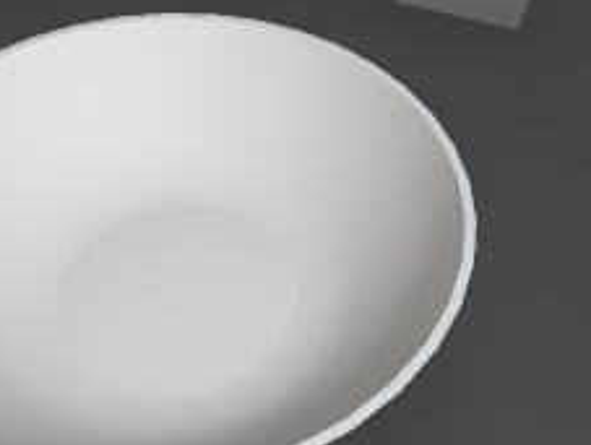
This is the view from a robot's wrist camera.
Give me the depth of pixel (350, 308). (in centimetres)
25.8 cm

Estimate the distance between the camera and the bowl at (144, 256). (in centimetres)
28.0 cm

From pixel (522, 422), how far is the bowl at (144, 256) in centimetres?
12.9 cm

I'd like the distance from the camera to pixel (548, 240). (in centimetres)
29.0 cm

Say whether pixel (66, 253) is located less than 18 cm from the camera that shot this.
no

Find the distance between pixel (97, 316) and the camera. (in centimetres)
26.4 cm

